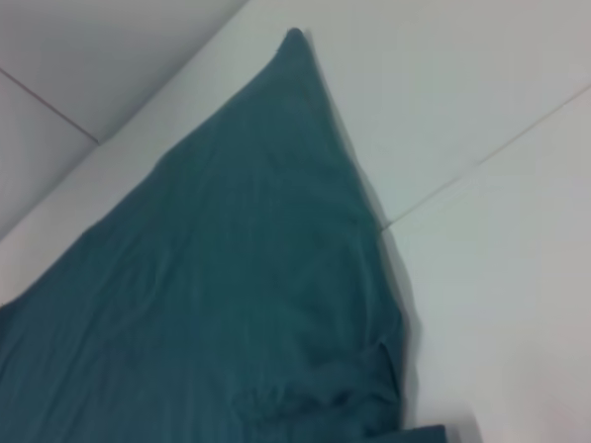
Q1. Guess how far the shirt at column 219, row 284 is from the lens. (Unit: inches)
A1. 17.4

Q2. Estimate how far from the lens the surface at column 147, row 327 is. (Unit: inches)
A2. 19.1

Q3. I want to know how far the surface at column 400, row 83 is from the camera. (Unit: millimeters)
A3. 430

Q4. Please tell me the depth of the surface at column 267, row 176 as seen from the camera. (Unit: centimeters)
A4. 48.2

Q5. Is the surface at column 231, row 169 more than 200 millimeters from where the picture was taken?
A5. Yes.

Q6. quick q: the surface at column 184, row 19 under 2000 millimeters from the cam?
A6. Yes.

